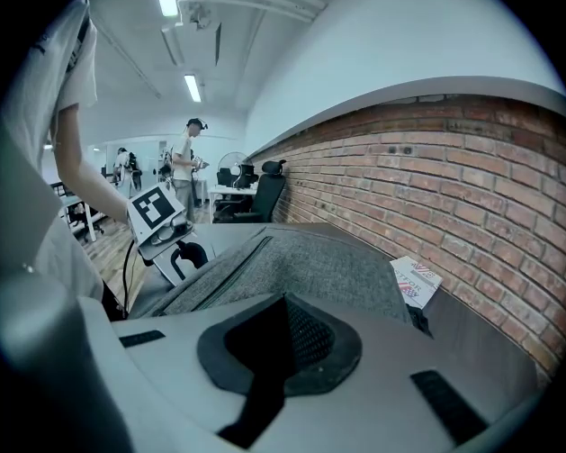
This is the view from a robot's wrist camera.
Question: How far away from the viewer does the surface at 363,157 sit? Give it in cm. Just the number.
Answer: 58.6

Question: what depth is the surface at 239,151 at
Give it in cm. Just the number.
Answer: 368.0

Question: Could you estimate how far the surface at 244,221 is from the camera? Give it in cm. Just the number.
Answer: 107.9

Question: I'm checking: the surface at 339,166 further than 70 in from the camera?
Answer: No

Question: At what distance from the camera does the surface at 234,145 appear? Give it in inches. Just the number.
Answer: 141.0

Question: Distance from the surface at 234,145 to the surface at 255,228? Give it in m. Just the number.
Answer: 4.042

